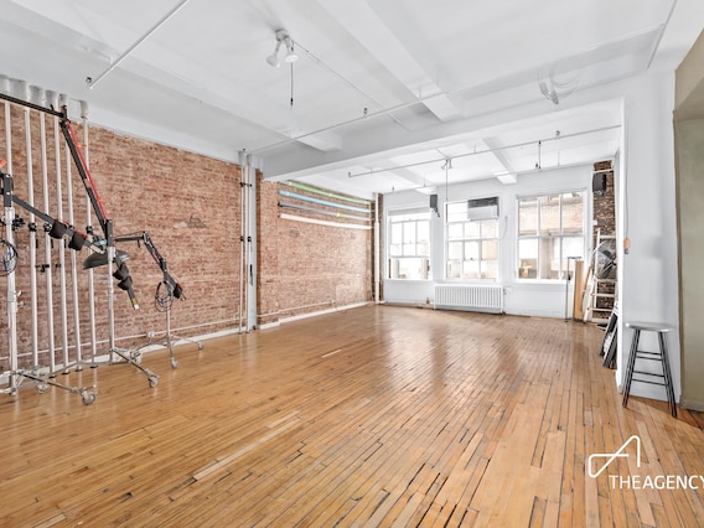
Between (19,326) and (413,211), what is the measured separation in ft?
30.5

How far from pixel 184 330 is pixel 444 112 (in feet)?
18.0

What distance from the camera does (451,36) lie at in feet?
11.0

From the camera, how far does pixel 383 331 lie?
6.91 metres

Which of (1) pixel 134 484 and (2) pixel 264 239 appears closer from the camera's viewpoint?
(1) pixel 134 484

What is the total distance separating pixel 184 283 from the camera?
19.7ft

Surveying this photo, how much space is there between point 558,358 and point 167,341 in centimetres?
570

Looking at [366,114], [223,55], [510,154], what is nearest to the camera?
[223,55]

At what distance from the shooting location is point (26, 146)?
423cm

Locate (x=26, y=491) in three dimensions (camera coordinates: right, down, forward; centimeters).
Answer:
(-205, 143, 215)

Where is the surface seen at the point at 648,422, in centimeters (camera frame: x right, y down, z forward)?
(261, 139, 300)

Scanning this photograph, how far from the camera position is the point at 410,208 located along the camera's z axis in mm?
10797

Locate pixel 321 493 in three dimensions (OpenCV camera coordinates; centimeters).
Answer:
(-19, 141, 209)

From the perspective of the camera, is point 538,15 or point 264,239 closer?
point 538,15

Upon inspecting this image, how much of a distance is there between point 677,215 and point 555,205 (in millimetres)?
5550

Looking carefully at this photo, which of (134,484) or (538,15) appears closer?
(134,484)

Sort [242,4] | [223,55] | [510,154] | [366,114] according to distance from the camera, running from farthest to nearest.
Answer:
[510,154] → [366,114] → [223,55] → [242,4]

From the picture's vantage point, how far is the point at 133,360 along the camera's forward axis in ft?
15.4

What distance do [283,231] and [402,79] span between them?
5048 mm

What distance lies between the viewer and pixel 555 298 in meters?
8.32

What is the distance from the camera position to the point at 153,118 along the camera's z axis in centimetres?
526

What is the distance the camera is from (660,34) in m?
3.12

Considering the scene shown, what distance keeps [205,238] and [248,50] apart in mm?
3667
